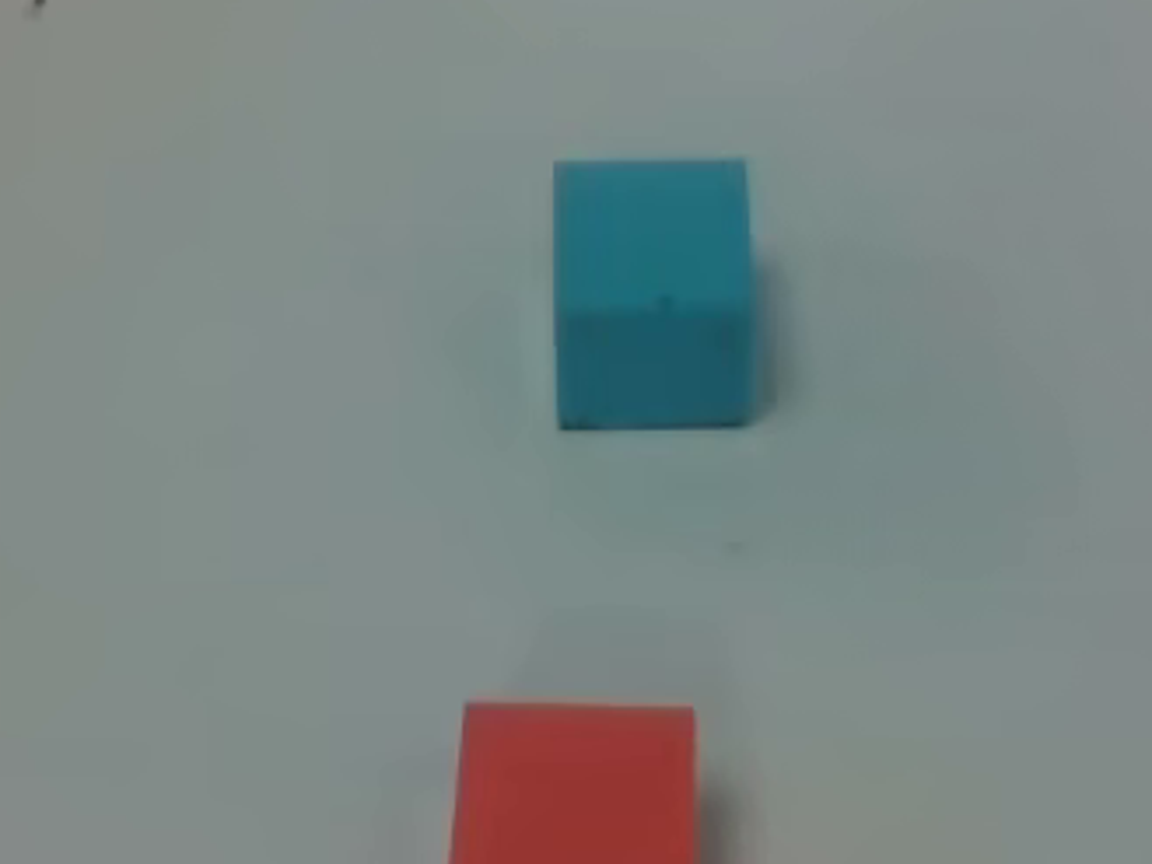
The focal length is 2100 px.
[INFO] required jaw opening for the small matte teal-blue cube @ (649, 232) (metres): 0.04
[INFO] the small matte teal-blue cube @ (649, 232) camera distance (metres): 0.40
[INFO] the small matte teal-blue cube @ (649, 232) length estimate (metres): 0.05
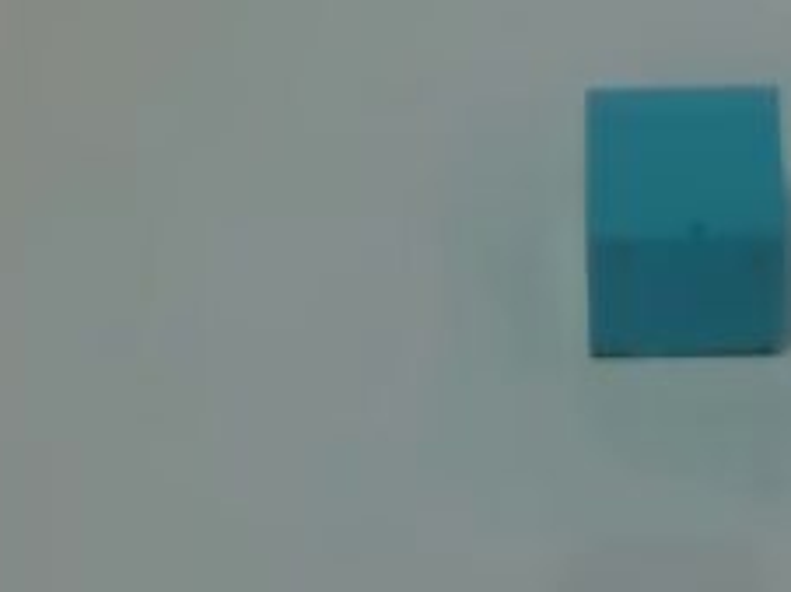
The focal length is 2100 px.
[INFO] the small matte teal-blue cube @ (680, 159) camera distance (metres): 0.40
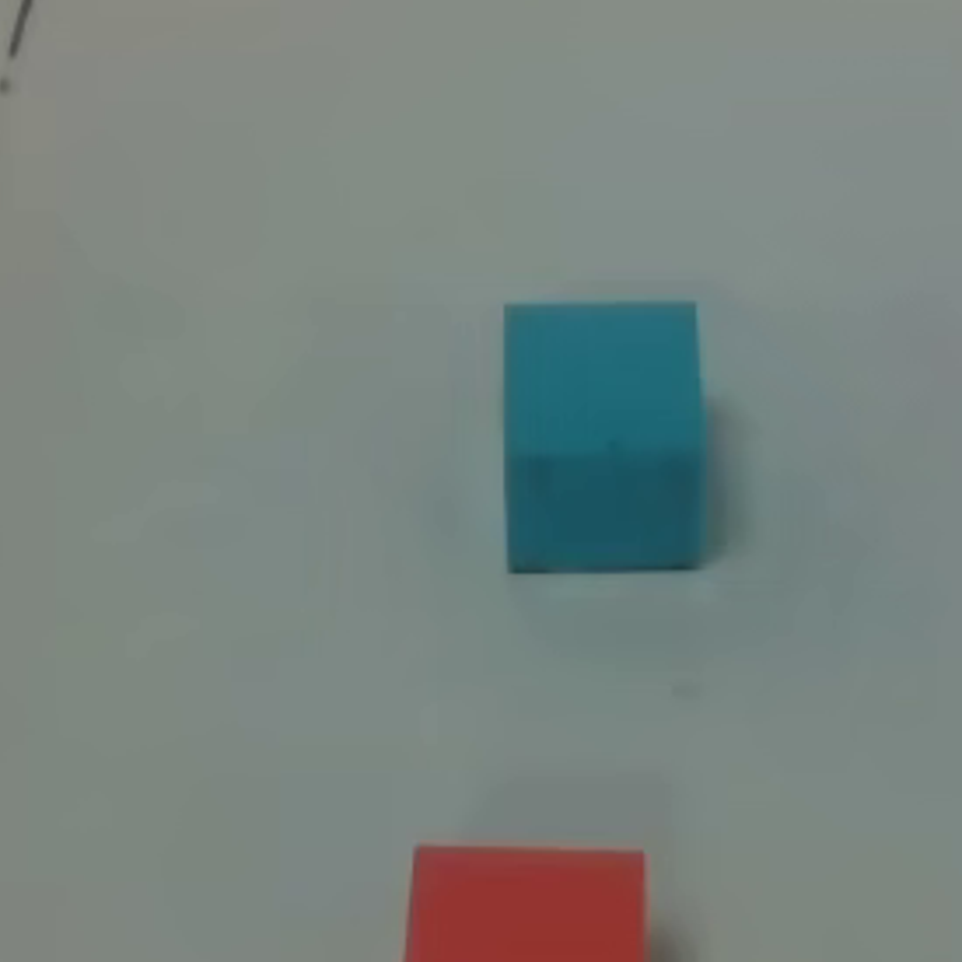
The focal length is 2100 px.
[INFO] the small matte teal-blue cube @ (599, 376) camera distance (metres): 0.40
